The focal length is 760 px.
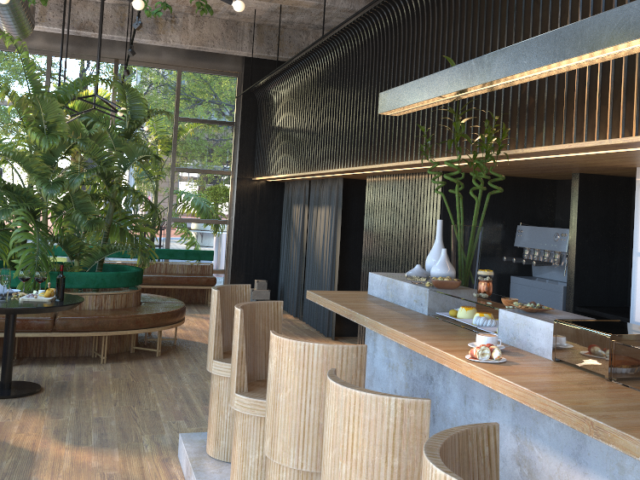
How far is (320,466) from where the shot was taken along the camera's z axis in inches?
115

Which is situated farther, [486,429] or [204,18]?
[204,18]

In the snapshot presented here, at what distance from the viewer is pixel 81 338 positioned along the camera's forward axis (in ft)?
26.1

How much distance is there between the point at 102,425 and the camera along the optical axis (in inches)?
221

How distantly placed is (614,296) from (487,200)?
213 centimetres

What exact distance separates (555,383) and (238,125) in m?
10.4

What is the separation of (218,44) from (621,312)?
7886 millimetres

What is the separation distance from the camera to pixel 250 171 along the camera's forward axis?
12.5m

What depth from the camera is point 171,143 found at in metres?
12.3

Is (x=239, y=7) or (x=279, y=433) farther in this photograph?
(x=239, y=7)

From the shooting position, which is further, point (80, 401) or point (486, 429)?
point (80, 401)

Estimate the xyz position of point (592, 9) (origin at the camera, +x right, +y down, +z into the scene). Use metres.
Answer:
(1.45, -1.22, 3.86)

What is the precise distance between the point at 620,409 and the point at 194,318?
29.1 feet

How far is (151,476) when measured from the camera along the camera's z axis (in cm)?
466

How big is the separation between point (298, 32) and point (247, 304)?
28.6 ft

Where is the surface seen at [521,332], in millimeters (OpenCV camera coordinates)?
(901, 412, 3371)

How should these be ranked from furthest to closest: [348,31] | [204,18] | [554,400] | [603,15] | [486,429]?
[204,18]
[348,31]
[603,15]
[554,400]
[486,429]

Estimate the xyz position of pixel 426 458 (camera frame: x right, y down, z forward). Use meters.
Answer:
(0.23, 0.46, 1.62)

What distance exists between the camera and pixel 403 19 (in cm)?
644

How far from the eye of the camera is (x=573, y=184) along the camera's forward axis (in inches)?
236

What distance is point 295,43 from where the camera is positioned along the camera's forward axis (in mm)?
11904

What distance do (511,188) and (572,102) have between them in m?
2.94

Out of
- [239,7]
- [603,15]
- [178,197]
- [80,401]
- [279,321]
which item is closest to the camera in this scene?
[603,15]
